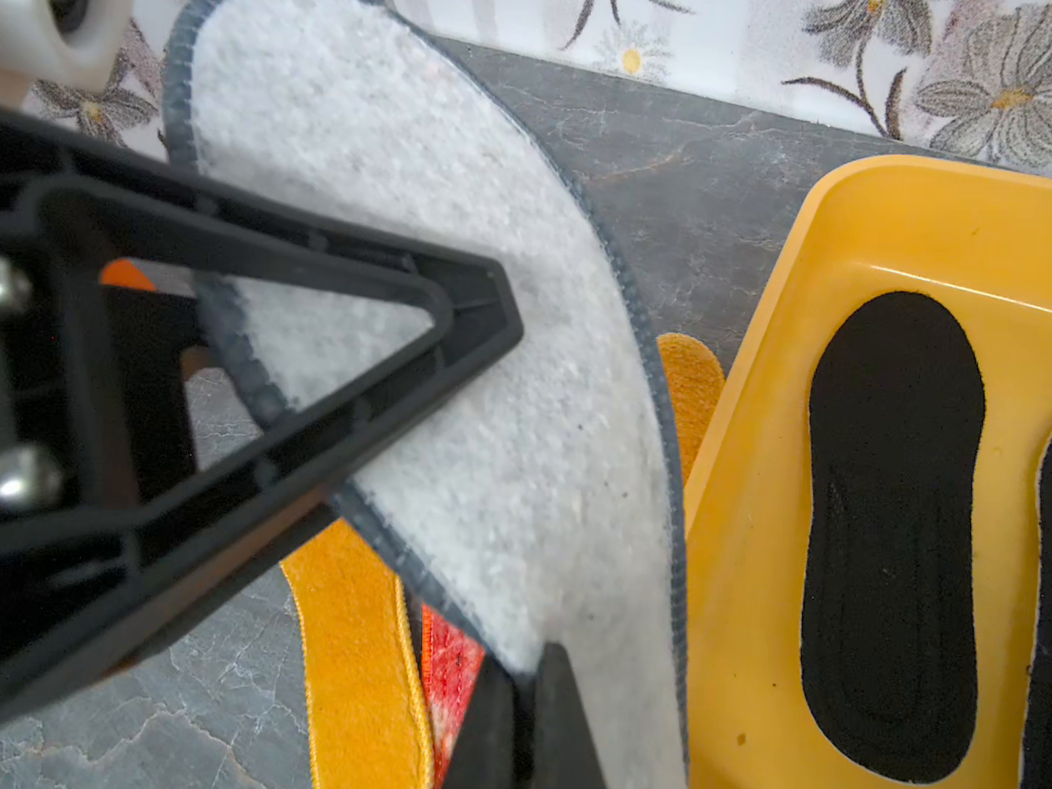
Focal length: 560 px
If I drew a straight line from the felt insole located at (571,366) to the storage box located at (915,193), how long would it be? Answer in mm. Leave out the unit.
297
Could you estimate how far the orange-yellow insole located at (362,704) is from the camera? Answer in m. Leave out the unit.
0.274
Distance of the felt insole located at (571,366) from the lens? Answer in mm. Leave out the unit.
110
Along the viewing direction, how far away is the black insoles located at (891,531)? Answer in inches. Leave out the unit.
10.3
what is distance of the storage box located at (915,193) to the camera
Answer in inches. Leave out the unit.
12.0
